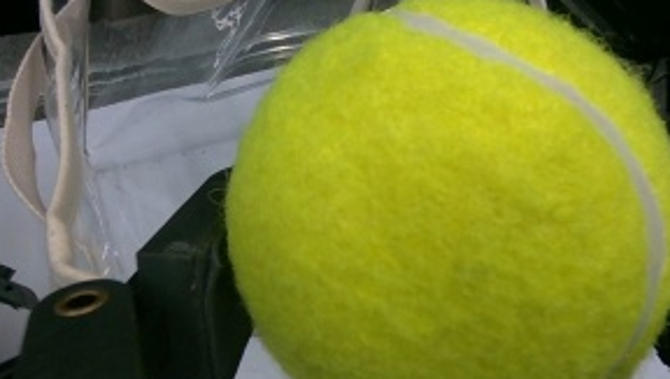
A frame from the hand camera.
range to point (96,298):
69 mm
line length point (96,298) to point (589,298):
60 mm
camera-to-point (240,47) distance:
325 mm
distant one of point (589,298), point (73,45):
point (73,45)
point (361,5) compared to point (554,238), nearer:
point (554,238)
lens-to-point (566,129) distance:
48 mm
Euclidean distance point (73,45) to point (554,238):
291 mm
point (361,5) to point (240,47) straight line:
92 mm
